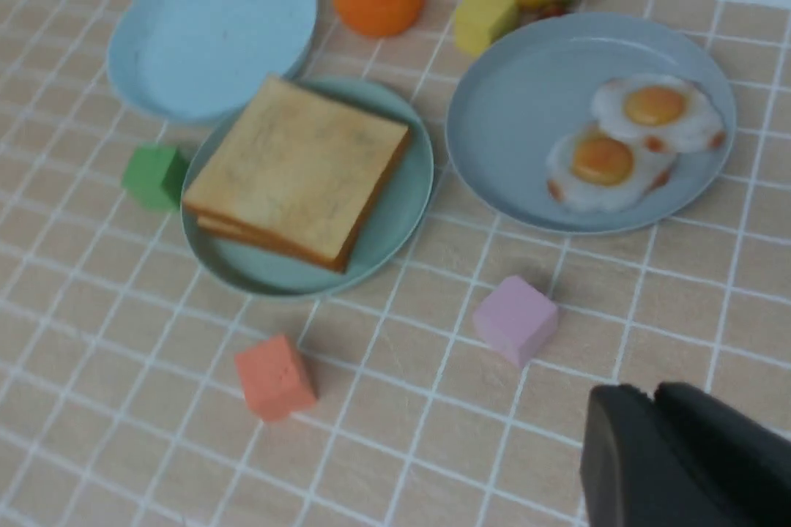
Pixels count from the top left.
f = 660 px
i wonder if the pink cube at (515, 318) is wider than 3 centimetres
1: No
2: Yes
2
